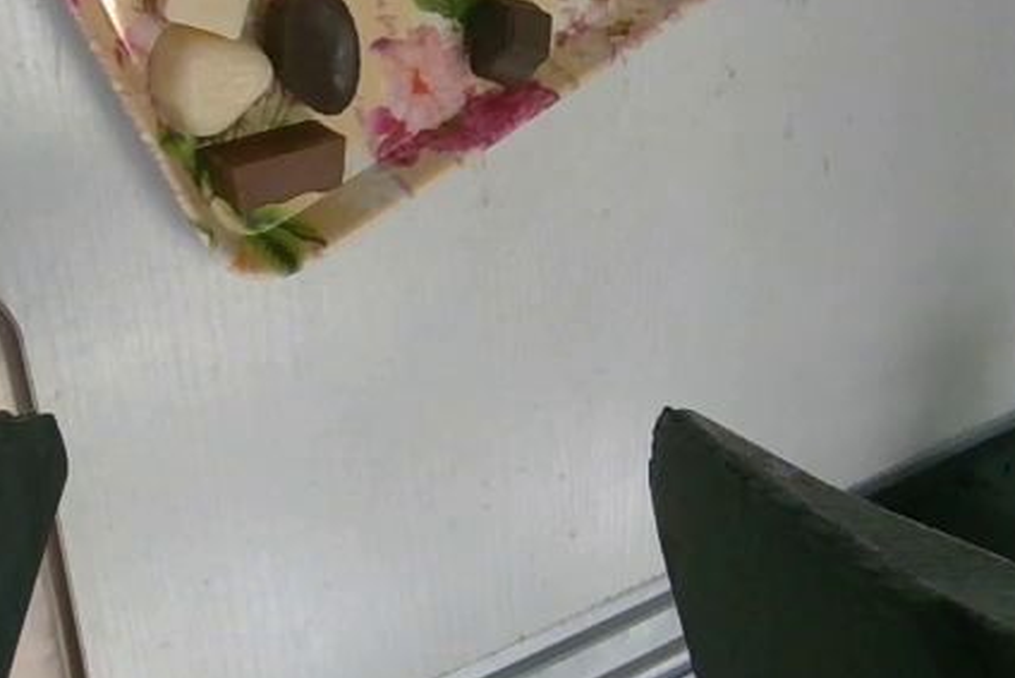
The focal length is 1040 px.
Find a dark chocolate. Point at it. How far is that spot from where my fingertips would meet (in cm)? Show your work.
Where the fingertips would meet: at (345, 425), depth ≈ 14.9 cm
Dark chocolate: at (310, 27), depth ≈ 27.8 cm
Ahead = object depth − fingertip depth = 27.8 − 14.9 = 12.9 cm
Right of the fingertips ≈ -1.1 cm
Down from the fingertips ≈ -9.0 cm
Distance = √(ahead² + right² + down²) = √(12.9² + (-1.1)² + (-9.0)²) = 15.8 cm
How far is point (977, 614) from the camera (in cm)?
7.4
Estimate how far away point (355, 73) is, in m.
0.289
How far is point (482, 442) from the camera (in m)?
0.381
